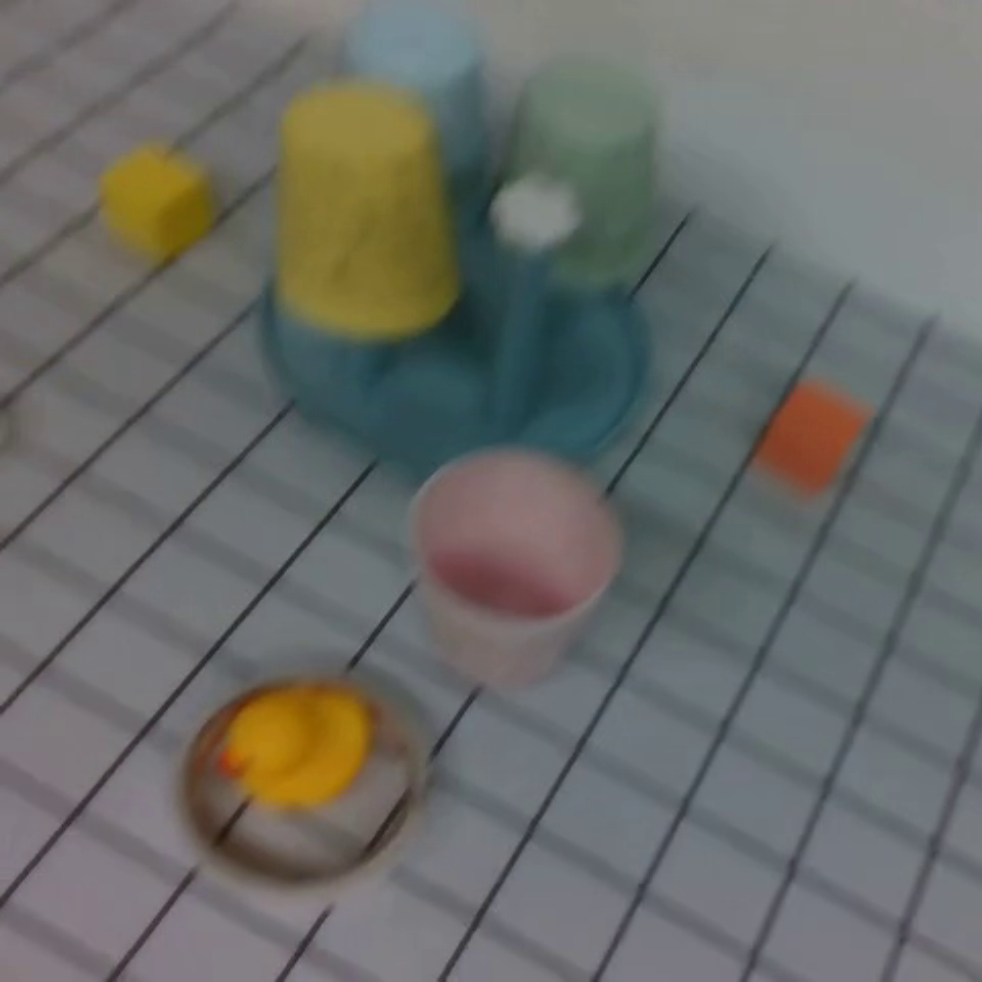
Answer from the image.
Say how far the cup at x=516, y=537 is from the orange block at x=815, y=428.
In the real scene, the cup at x=516, y=537 and the orange block at x=815, y=428 are separated by 0.154 m, point to point.

